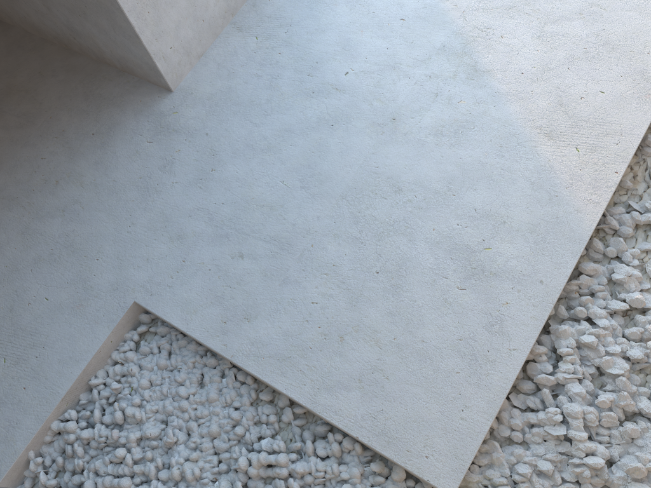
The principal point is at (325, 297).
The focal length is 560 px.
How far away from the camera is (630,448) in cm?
154

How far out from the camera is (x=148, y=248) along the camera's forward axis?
6.50ft

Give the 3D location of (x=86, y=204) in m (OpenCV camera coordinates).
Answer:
(-0.90, -0.35, 2.11)

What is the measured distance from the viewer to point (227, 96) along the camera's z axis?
7.16 feet

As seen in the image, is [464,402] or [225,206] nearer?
[464,402]

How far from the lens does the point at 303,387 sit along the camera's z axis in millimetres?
1682

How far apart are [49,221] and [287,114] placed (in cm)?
98

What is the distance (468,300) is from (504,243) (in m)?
0.22

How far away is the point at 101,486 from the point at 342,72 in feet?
5.47

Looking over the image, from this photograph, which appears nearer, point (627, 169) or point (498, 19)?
point (627, 169)

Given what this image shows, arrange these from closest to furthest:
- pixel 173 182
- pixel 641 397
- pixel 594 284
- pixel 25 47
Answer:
pixel 641 397
pixel 594 284
pixel 173 182
pixel 25 47

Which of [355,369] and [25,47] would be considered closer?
[355,369]

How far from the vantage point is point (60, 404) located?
183 cm

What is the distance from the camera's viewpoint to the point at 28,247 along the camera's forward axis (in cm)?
208

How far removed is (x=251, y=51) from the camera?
7.39 ft

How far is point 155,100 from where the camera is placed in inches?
88.5

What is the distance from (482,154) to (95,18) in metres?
1.49

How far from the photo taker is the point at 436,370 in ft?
5.34

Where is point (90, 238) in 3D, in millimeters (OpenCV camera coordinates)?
(-856, -213, 2045)

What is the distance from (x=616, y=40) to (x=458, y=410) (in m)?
1.41

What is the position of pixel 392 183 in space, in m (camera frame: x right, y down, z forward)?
(0.23, -0.38, 1.89)

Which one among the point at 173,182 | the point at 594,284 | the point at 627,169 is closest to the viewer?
the point at 594,284

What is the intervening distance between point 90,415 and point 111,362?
0.63ft
